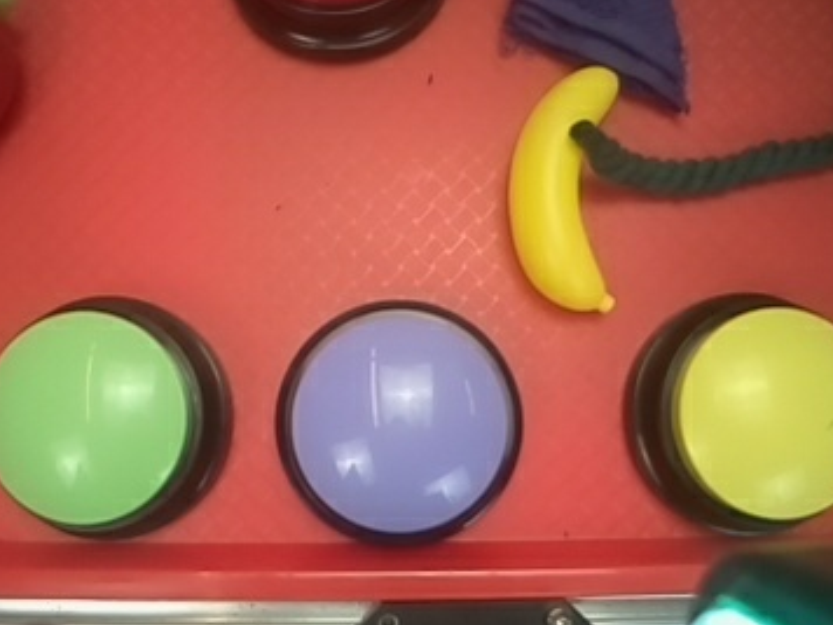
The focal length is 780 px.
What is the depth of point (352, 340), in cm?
25.1
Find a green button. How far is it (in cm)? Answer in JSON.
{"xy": [87, 417], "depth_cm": 24.5}
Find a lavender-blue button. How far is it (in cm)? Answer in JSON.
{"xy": [398, 422], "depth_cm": 24.8}
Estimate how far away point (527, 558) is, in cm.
27.3
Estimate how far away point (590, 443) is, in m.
0.284
